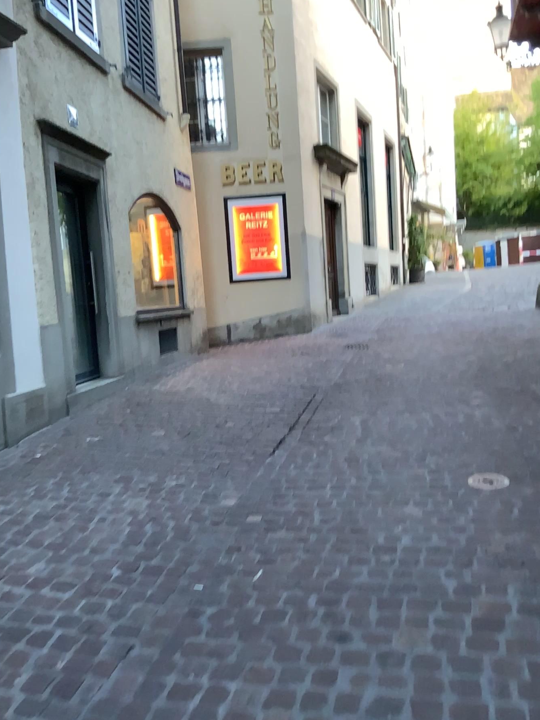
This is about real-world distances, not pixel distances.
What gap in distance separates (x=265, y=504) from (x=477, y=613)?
136 cm

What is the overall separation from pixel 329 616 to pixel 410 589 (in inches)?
13.7

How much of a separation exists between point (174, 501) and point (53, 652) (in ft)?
4.42

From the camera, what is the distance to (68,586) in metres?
2.63

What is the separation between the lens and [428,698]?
1.83 meters

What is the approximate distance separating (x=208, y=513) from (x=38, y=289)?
2.58 m

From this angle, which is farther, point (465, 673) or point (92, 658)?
point (92, 658)

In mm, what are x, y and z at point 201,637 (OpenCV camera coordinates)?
(-235, 957, 2243)

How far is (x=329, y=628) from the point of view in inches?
87.1

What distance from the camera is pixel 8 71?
172 inches

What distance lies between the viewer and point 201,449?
4352mm

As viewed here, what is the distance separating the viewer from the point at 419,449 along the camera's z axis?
3998 millimetres

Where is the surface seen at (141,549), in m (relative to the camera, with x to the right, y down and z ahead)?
(-0.59, 0.87, 2.96)

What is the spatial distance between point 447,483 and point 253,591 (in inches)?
54.8

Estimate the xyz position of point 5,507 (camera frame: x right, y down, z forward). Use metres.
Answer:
(-1.41, 0.79, 3.44)

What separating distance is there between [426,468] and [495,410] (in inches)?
40.8

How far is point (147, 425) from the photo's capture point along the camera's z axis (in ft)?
16.0

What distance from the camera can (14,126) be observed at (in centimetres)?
446

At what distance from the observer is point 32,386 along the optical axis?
4.82m
